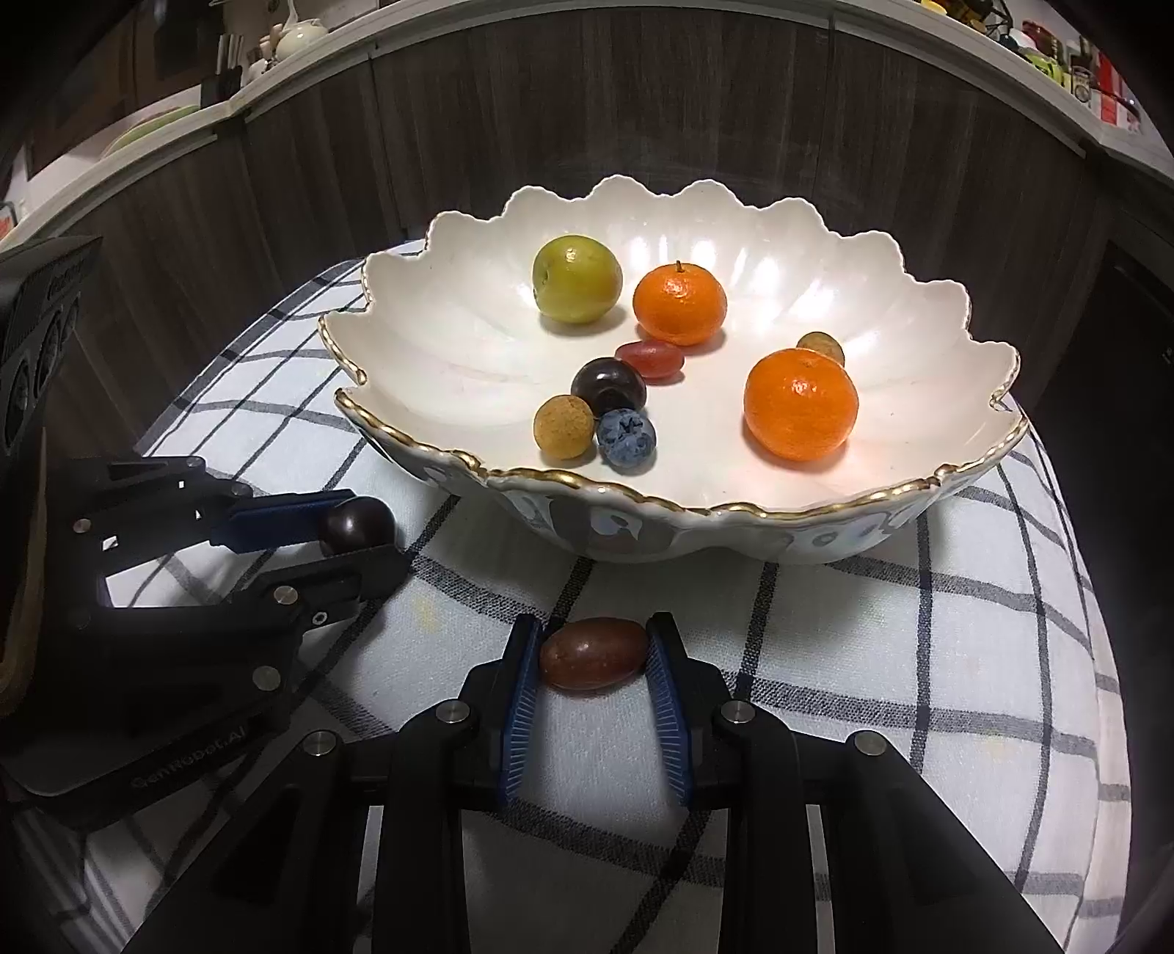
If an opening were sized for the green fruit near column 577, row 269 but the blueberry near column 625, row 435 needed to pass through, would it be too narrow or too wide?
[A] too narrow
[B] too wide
B
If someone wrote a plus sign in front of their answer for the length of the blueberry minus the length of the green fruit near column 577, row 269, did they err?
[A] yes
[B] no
A
